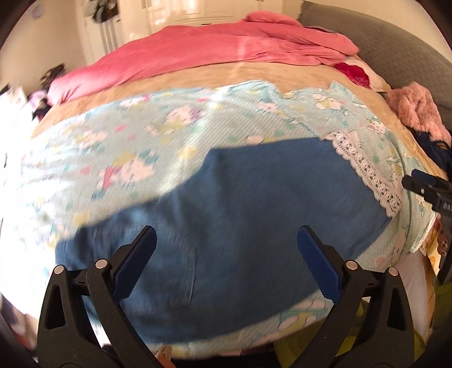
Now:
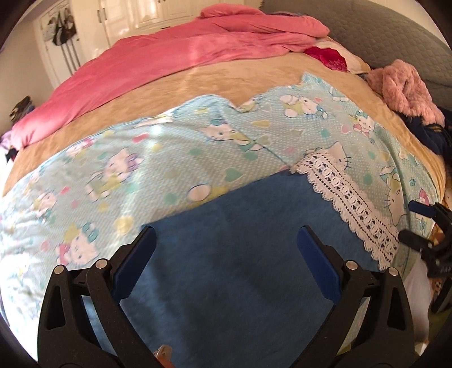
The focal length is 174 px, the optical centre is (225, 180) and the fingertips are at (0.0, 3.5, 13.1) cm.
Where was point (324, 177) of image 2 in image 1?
[344, 146]
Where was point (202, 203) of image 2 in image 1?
[258, 144]
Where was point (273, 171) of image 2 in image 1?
[308, 136]
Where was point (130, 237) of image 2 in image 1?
[194, 160]
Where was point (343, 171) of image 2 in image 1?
[358, 147]
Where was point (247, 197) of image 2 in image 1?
[290, 145]
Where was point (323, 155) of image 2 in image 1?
[344, 132]
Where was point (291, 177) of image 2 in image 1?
[321, 141]
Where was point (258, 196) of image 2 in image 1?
[298, 146]
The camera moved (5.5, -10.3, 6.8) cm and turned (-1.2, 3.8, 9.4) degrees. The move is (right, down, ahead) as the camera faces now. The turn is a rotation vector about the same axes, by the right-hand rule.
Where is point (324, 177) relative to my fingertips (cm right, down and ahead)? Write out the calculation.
Match in image 1: (344, 146)
Lens distortion: too large to triangulate
Depth: about 22.2 cm
Right of the camera: about 14.3 cm
Down from the camera: about -0.5 cm
From the fingertips = (right, down, depth) - fingertips = (14.3, -0.5, 22.2) - (0.0, 3.5, 13.1) = (14.3, -4.0, 9.1) cm
Would the fingertips close on that exact spot? no
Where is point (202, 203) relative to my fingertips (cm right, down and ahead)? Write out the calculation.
Match in image 1: (258, 144)
Lens distortion: small
Corrected for the turn = (258, 144) rotated by (1.2, -3.8, -9.4) degrees = (240, 137)
Shift in y = 137 - 203 = -66 px
Pixels from centre = 137 - 180 = -43 px
Depth = (focal length * move down - pixels from centre * move ahead) / shift = (174 * (-10.3) - (-43) * 6.8) / (-66) = (-1792.2 - (-292.4)) / (-66) = -1499.8 / (-66) = 22.7 cm
Right of the camera = (x - centre x) * depth / focal length = (202 - 225) * 22.7 / 174 = -3.0 cm
Down from the camera = (y - centre y) * depth / focal length = (203 - 180) * 22.7 / 174 = 3.0 cm
From the fingertips = (right, down, depth) - fingertips = (-3.0, 3.0, 22.7) - (0.0, 3.5, 13.1) = (-3.0, -0.5, 9.6) cm
Would the fingertips close on that exact spot? no
